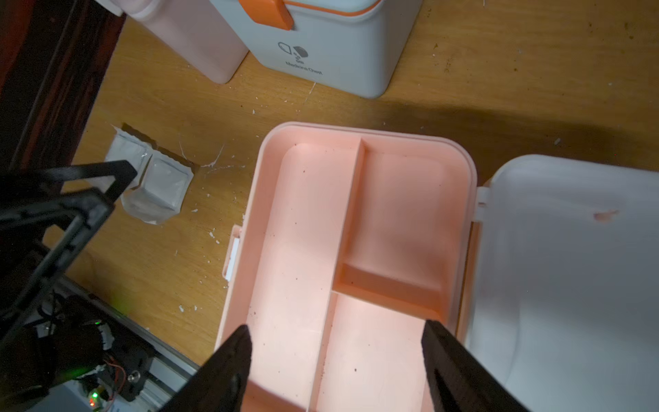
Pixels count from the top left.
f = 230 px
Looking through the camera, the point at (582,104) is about 24 cm away.
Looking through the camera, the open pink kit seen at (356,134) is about 17 cm away.
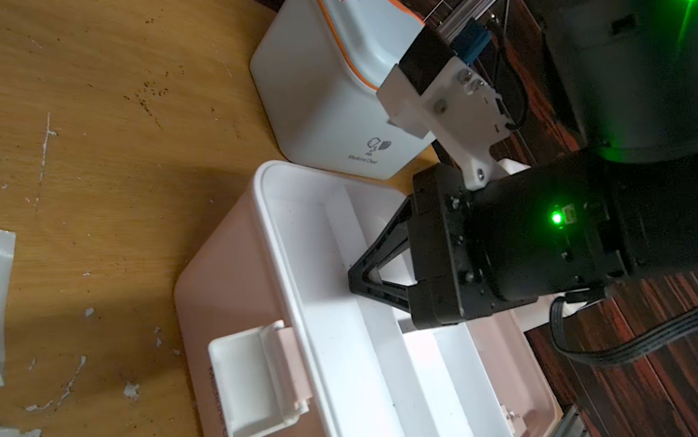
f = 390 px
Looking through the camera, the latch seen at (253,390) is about 17 cm away.
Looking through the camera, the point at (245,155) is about 41 cm away.
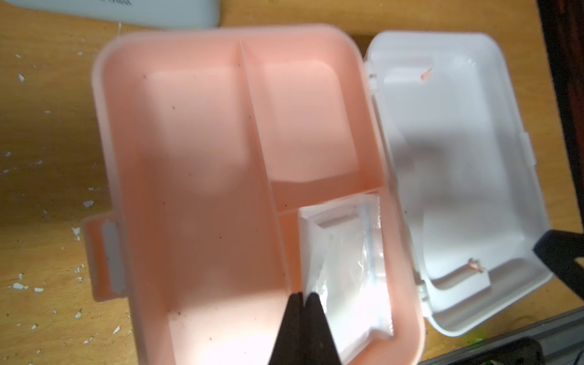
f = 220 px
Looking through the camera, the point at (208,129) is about 14 cm away.
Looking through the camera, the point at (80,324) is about 21 cm away.
